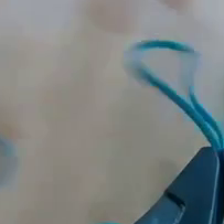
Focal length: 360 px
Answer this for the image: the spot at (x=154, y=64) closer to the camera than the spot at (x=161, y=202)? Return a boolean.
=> false
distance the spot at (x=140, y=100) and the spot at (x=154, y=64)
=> 3.3 centimeters
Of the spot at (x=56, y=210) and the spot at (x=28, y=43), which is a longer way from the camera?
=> the spot at (x=28, y=43)
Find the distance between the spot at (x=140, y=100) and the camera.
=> 25.1 centimeters
